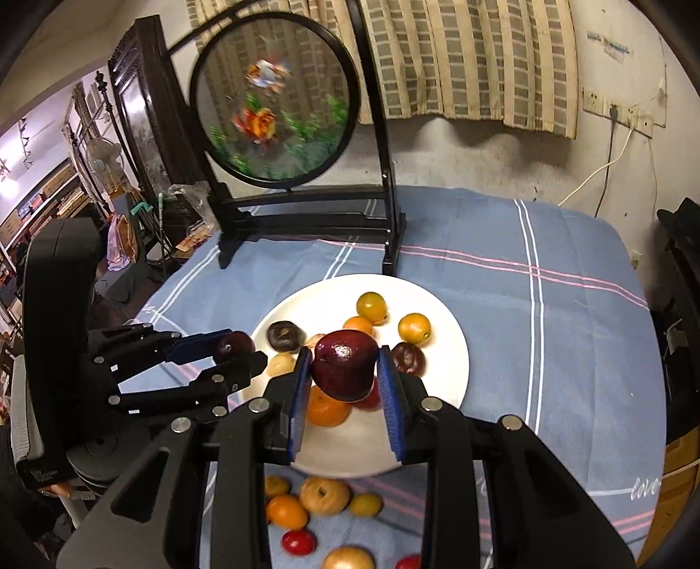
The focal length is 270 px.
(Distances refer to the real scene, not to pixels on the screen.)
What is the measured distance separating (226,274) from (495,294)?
46.2 cm

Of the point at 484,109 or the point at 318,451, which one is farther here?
the point at 484,109

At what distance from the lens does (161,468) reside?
46 millimetres

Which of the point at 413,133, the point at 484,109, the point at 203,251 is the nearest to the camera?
the point at 203,251

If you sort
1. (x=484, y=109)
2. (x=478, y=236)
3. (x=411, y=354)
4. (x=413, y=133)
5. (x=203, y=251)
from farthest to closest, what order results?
(x=413, y=133) → (x=484, y=109) → (x=203, y=251) → (x=478, y=236) → (x=411, y=354)

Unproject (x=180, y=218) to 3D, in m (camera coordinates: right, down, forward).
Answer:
(-1.073, -0.436, 1.465)

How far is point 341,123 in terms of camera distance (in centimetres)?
31.6

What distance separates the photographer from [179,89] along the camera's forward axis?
31.4 centimetres

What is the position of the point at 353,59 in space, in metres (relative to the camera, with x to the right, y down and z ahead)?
(0.009, -0.290, 0.255)

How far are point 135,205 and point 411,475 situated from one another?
6.859 feet

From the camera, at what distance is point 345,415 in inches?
9.71

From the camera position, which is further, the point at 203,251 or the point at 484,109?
the point at 484,109

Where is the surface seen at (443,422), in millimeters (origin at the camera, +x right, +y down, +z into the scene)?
(27, 38, 65)

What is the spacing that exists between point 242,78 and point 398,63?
56.5 cm

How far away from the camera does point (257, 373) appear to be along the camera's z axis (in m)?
0.17

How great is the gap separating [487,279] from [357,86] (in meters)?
0.31

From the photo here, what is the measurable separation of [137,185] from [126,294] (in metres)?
0.82

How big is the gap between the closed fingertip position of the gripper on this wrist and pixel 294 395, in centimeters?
5.0

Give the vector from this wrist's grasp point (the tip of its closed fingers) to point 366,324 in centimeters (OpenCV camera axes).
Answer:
(2.2, 0.7, 17.3)

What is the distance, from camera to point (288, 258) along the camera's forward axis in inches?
18.52

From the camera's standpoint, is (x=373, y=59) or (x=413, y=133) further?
(x=413, y=133)

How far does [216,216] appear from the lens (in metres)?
0.48

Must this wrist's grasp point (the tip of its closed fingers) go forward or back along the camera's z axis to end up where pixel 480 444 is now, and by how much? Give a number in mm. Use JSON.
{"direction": "back", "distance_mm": 68}

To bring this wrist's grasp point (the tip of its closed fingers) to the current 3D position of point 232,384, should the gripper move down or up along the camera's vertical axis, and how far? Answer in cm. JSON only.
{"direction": "down", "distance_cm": 2.1}

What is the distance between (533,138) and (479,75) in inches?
11.50

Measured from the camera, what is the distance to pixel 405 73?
62.6 cm

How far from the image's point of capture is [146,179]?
1.38 m
